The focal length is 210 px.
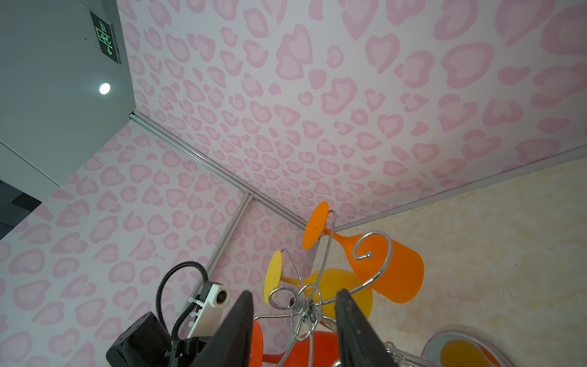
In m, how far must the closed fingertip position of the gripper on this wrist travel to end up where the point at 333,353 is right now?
0.294

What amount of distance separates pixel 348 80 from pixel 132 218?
0.826 m

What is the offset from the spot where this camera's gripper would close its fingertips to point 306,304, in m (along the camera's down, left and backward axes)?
(0.081, -0.018, -0.148)

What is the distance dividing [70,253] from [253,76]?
2.501 ft

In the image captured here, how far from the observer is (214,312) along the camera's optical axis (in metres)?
0.352

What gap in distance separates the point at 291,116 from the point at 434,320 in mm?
545

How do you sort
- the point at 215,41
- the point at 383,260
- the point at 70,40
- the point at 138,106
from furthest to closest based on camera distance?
the point at 70,40
the point at 138,106
the point at 215,41
the point at 383,260

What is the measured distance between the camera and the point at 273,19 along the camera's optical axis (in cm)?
41.6

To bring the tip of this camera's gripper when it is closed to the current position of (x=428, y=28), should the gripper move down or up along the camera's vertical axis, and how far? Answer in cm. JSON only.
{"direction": "up", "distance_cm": 29.0}

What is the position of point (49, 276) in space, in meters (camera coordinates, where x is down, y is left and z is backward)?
(0.253, 0.718, -0.606)

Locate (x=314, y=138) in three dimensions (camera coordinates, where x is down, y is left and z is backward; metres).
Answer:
(-0.126, -0.066, -0.605)

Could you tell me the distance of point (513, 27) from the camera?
0.299 meters

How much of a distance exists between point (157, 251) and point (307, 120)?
684 mm

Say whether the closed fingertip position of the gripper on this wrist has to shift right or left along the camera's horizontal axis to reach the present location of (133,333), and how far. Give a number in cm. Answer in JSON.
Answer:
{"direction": "left", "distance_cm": 24.3}

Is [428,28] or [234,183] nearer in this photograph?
[428,28]

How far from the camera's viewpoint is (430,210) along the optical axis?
21.50 inches

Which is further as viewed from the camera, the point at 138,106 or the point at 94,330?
the point at 138,106

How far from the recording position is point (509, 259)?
1.186ft

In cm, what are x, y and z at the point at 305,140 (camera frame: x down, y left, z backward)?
(-12.5, -4.2, -62.3)

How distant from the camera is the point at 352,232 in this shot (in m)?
0.792

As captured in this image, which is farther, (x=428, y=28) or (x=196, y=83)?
(x=196, y=83)

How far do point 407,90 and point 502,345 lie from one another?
432 millimetres

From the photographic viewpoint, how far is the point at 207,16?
0.464 metres

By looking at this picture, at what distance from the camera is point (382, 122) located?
48.6 cm

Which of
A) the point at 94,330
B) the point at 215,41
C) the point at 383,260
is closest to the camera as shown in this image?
the point at 383,260

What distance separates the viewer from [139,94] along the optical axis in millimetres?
754

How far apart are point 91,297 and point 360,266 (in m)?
0.818
